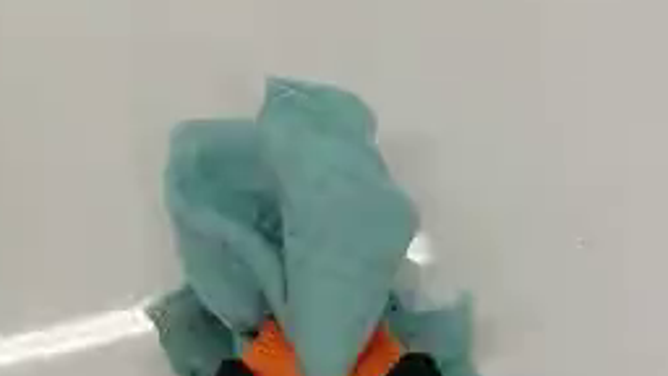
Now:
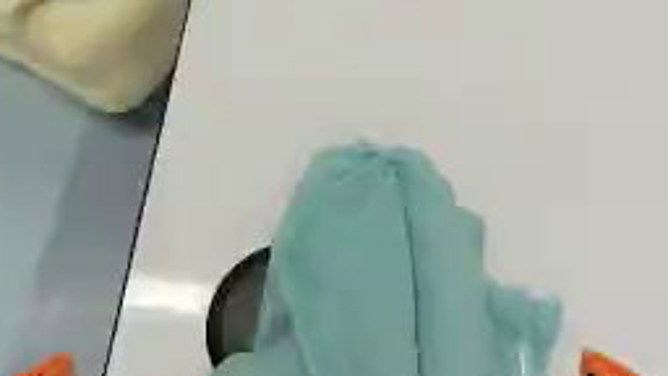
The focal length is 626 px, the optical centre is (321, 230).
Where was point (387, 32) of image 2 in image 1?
out of view
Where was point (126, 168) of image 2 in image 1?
out of view
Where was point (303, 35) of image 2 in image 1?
out of view
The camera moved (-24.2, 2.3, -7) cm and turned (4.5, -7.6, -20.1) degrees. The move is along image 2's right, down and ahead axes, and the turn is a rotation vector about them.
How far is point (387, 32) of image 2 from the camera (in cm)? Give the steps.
In image 1: out of view, so can't triangulate
Estimated depth: about 37.0 cm
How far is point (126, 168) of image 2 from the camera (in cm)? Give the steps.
In image 1: out of view, so can't triangulate
Estimated depth: about 127.3 cm
